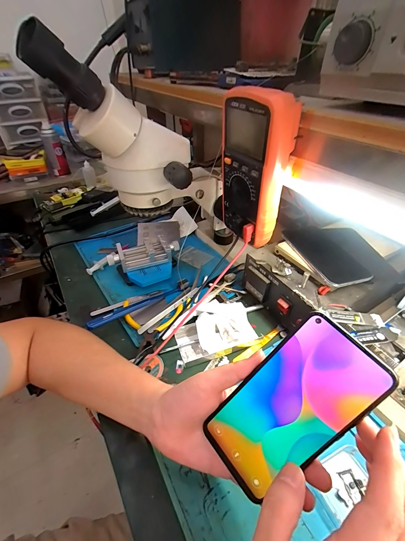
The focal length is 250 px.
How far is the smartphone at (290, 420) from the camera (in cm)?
20.8
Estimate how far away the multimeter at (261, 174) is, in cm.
31.8
